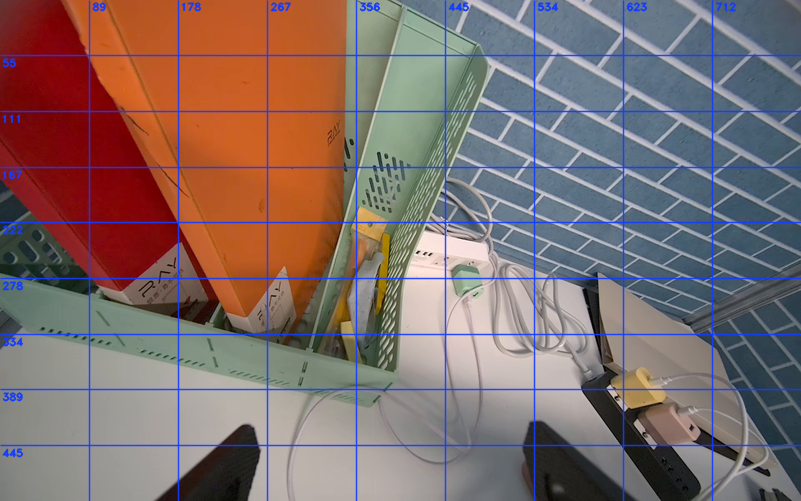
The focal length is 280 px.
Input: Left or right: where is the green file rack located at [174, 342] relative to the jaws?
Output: Left.
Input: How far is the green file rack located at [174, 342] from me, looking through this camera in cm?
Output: Approx. 24 centimetres.
